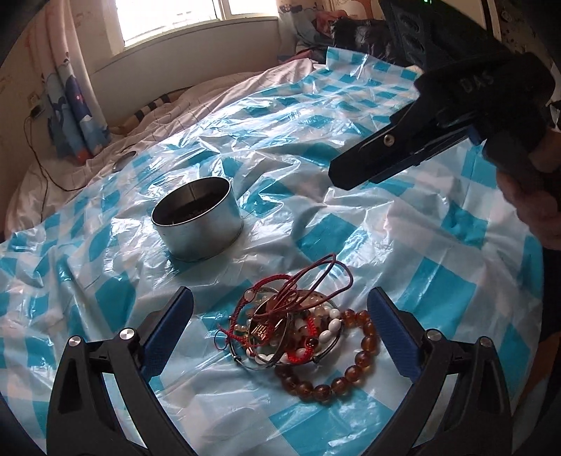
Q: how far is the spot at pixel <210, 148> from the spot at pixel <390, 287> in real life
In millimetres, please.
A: 424 mm
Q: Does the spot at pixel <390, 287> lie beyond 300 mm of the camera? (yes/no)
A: no
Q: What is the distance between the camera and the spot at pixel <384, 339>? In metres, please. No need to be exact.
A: 0.08 m
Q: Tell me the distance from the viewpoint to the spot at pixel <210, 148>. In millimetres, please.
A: 427 mm
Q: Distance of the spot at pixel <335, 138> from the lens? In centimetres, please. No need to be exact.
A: 33 cm
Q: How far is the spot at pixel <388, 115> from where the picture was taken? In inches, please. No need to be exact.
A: 16 in
